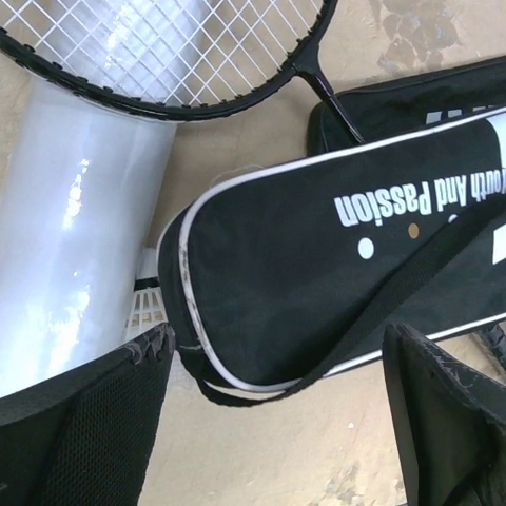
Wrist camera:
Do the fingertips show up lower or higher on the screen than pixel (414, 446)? Higher
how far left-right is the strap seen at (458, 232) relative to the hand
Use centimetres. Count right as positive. 10
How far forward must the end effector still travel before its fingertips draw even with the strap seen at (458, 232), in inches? 4
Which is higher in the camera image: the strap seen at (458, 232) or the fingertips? The strap seen at (458, 232)
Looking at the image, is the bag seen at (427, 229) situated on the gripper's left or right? right
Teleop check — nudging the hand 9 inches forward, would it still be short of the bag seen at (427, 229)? No
